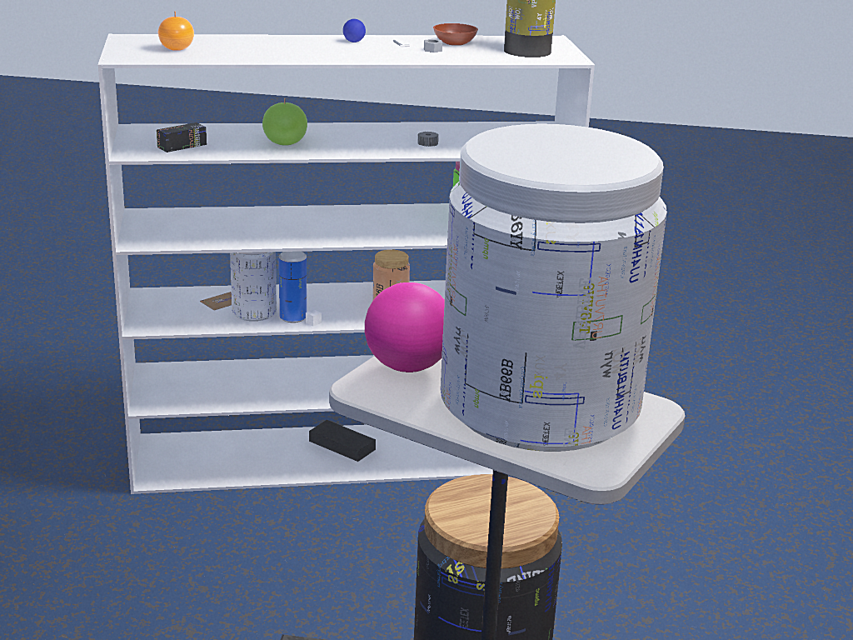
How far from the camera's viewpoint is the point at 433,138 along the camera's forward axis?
235.3 cm

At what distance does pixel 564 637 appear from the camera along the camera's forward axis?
2.170 meters

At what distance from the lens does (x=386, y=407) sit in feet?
1.750

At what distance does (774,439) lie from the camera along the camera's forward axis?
2798mm

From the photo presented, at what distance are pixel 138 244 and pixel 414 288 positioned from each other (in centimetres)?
185.4

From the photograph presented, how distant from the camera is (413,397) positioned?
54.2 cm

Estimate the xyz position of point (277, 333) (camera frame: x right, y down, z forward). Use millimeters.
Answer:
(-284, 26, 2405)

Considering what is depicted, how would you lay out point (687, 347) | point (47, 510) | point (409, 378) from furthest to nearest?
1. point (687, 347)
2. point (47, 510)
3. point (409, 378)

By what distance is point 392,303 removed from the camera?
54.3 cm

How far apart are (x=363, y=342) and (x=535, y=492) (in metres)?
2.417

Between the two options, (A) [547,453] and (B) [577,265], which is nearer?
(B) [577,265]

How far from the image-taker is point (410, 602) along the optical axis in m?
2.238

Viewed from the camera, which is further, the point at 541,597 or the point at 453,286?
the point at 541,597

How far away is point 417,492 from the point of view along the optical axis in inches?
100.55

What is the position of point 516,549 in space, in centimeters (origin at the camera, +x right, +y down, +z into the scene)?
(5.0, 12.7, 69.8)

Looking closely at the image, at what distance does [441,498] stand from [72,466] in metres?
2.008

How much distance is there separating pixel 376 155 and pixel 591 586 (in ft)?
2.879
